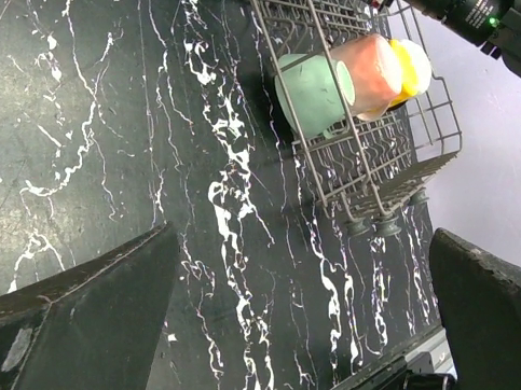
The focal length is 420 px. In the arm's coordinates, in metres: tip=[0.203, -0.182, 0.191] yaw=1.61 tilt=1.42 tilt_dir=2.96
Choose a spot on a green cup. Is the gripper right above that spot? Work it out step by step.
Green cup: pixel (309, 81)
Going straight down, the gripper lands at: (53, 287)
Offset right in the picture ≈ 0.165 m
Offset up in the picture ≈ 0.223 m
Picture right, in the arm's axes = (cos(yaw), sin(yaw)) = (cos(1.61), sin(1.61)) = (-0.039, 0.999)
Picture up, in the arm's axes = (-sin(yaw), cos(yaw)) = (-0.999, -0.039)
Move = offset right × picture right + offset up × picture up = 0.165 × (-0.039, 0.999) + 0.223 × (-0.999, -0.039) = (-0.229, 0.156) m
Goal = tip + move = (0.203, -0.182) + (-0.229, 0.156) = (-0.026, -0.026) m
Length of the move = √((-0.229)² + 0.156²) = 0.277 m
Lined up (within 0.02 m)? 0.277 ≥ 0.02, so no
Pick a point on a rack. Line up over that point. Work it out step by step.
Rack: pixel (350, 168)
Going straight down, the gripper lands at: (53, 287)
Offset right in the picture ≈ 0.338 m
Offset up in the picture ≈ 0.211 m
Picture right, in the arm's axes = (cos(yaw), sin(yaw)) = (cos(1.61), sin(1.61)) = (-0.039, 0.999)
Picture up, in the arm's axes = (-sin(yaw), cos(yaw)) = (-0.999, -0.039)
Move = offset right × picture right + offset up × picture up = 0.338 × (-0.039, 0.999) + 0.211 × (-0.999, -0.039) = (-0.224, 0.329) m
Goal = tip + move = (0.203, -0.182) + (-0.224, 0.329) = (-0.021, 0.147) m
Length of the move = √((-0.224)² + 0.329²) = 0.398 m
Lined up to begin with (within 0.02 m)? 0.398 ≥ 0.02, so no
